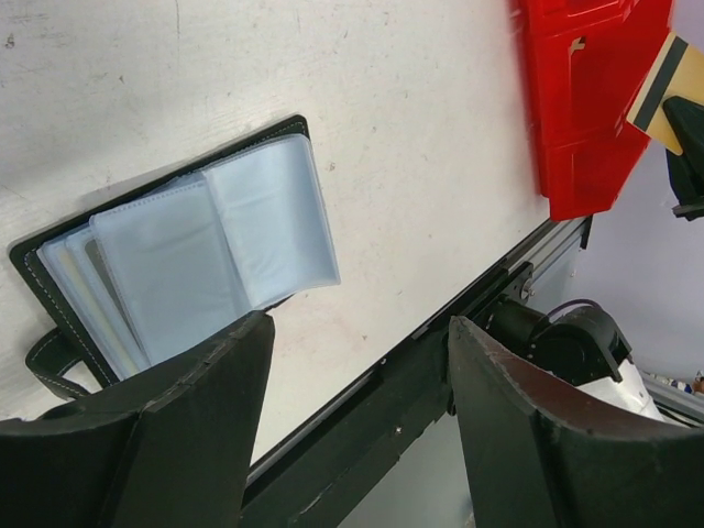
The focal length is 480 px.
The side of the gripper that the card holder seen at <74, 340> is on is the left.
